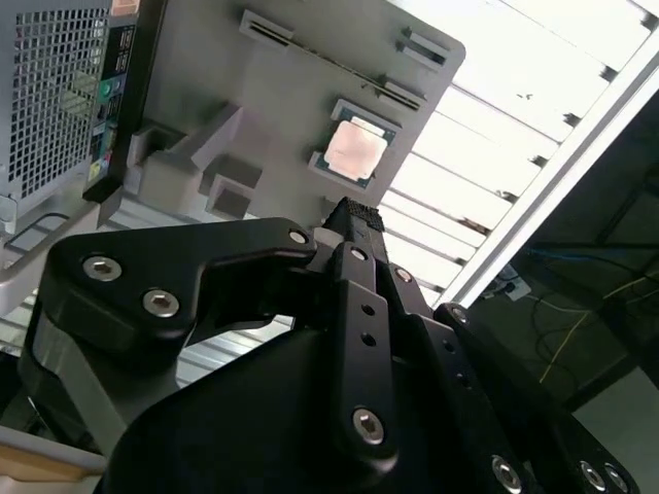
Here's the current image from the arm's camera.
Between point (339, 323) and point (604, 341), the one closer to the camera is point (339, 323).
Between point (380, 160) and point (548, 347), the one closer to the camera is point (380, 160).
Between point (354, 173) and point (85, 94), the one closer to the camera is point (85, 94).
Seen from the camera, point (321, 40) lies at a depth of thirty centimetres.
